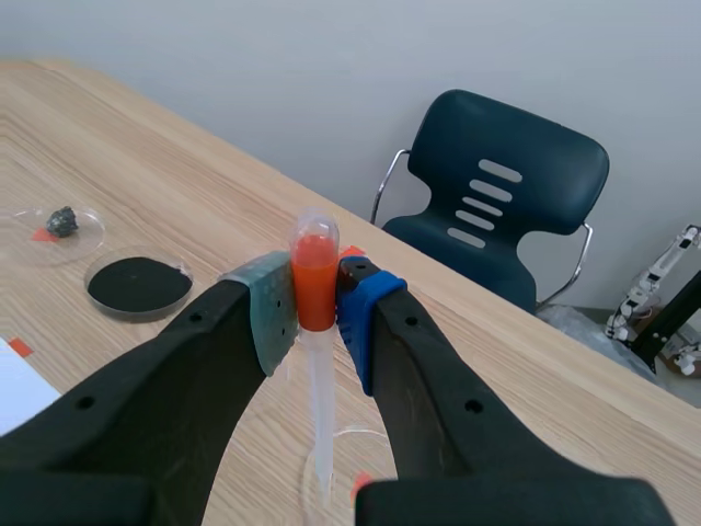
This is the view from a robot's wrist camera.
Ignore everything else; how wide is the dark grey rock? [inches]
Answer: My estimate is 1.1in.
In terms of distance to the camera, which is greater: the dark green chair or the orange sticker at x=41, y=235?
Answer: The dark green chair is the more distant one.
